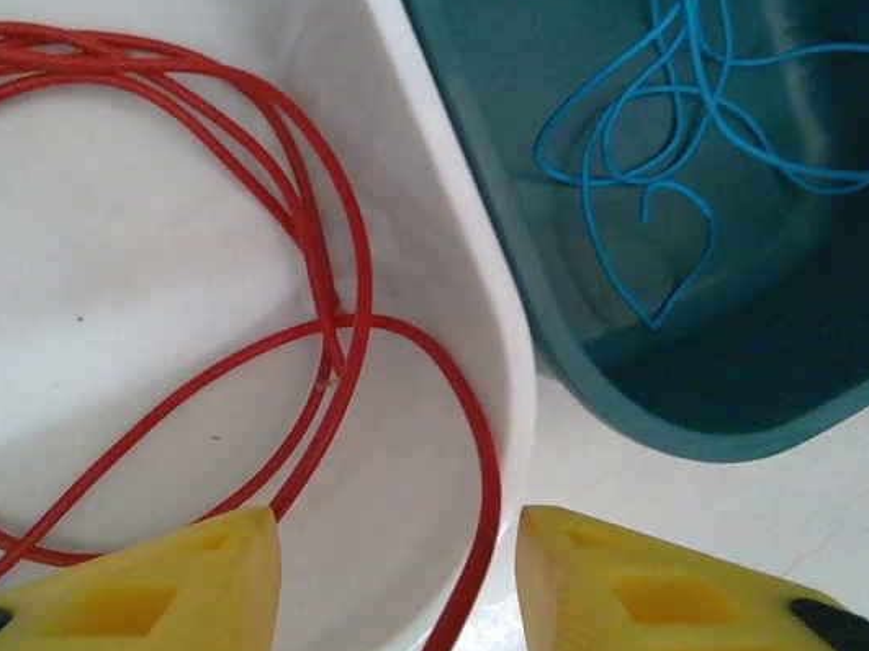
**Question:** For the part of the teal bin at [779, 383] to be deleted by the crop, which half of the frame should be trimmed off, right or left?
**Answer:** right

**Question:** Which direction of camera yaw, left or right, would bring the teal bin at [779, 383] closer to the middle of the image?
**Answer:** right

